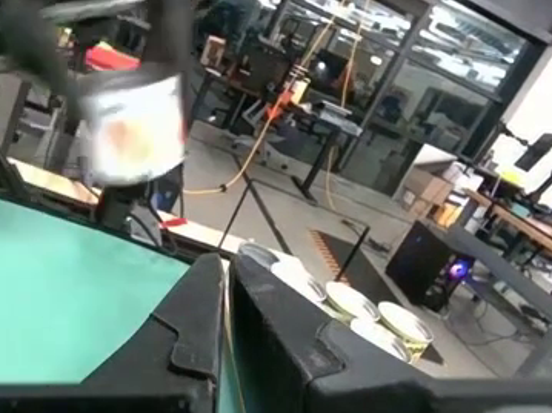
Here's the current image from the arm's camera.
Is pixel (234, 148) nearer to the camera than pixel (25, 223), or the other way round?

Pixel (25, 223).

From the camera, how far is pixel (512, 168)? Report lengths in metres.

3.85 metres.

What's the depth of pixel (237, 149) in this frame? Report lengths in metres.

4.83 metres.

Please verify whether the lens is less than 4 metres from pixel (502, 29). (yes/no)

No.

